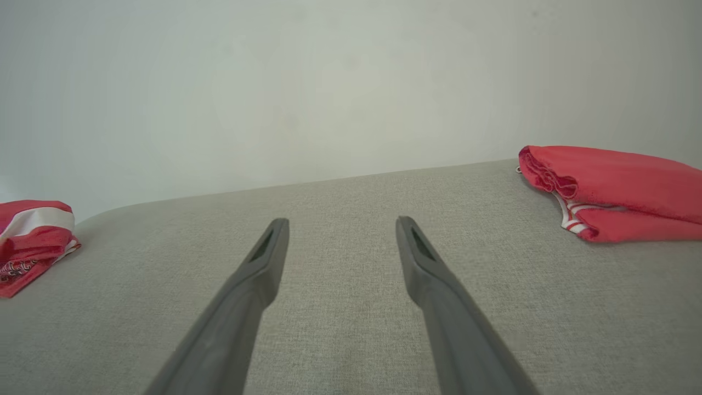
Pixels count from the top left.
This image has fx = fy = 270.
Locate a folded garment with one point. -> x=614, y=187
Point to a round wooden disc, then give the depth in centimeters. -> I can't tell, because I don't see any round wooden disc.
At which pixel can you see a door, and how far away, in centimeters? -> I don't see the door anywhere in the frame.
